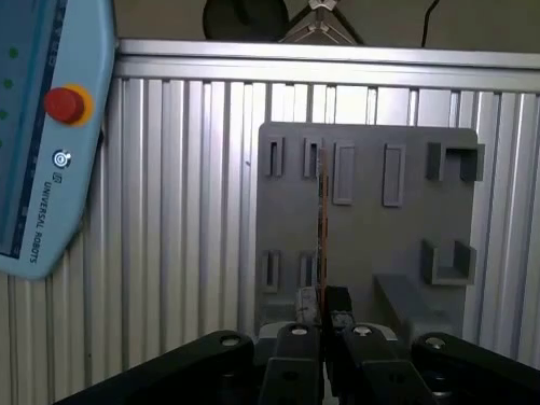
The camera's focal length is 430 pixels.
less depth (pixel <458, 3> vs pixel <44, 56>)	Pixel <44, 56>.
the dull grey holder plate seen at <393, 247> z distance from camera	41 cm.
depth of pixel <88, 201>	43 cm.
